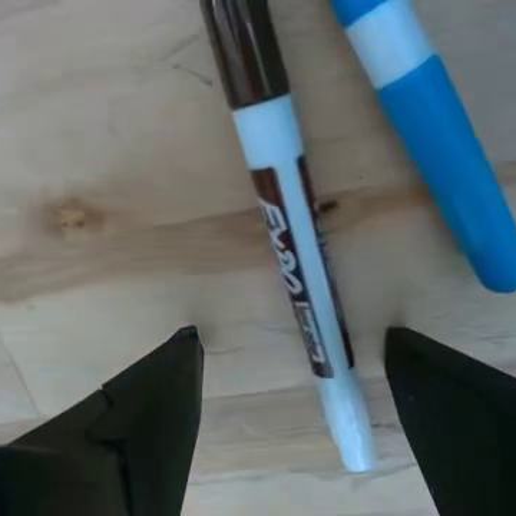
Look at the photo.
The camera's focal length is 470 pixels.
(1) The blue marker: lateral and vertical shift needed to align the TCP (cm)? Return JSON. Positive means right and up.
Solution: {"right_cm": 2.3, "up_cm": 4.5}
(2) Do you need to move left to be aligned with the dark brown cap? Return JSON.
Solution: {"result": true}
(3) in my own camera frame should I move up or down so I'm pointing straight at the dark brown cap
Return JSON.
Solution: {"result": "up"}
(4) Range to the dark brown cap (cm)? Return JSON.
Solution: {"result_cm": 7.8}
